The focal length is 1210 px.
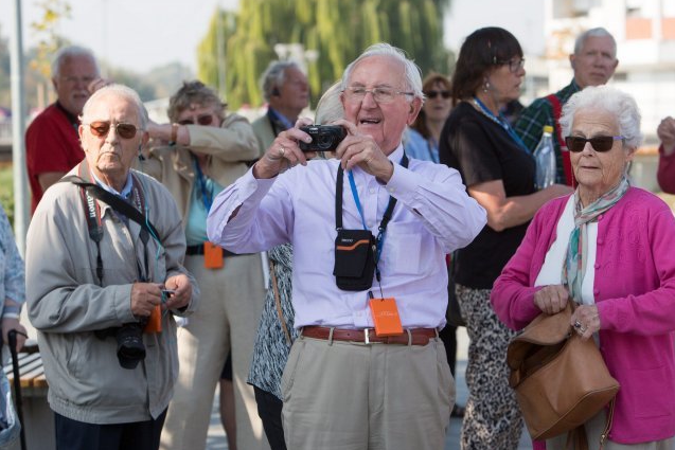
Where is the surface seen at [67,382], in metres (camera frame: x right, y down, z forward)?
(-1.04, 0.61, 4.70)

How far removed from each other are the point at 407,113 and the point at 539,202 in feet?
5.91

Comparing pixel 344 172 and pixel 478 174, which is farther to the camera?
pixel 478 174

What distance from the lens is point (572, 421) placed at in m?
4.24

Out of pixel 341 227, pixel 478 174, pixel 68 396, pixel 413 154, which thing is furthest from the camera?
pixel 413 154

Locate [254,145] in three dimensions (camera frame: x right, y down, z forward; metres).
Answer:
(-0.44, -0.42, 6.50)

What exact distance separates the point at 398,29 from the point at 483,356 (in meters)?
47.1

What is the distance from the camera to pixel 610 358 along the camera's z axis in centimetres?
433

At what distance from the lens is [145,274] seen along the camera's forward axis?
16.1ft

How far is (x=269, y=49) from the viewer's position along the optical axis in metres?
52.1

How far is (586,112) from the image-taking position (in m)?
4.50

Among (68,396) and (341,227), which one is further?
(68,396)

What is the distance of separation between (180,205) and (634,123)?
2.69 metres

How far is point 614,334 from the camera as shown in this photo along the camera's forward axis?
4323 mm

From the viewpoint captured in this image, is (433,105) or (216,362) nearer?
(216,362)

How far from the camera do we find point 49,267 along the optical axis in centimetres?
468

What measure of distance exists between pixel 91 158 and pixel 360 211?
140 centimetres

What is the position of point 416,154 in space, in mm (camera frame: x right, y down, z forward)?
(577, -515, 8810)

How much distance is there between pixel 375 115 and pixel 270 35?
49.4 m

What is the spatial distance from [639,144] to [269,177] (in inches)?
60.7

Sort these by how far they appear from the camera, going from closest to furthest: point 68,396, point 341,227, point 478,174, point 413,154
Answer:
point 341,227
point 68,396
point 478,174
point 413,154

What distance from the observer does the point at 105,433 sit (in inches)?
186

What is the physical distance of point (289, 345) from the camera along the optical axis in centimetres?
455
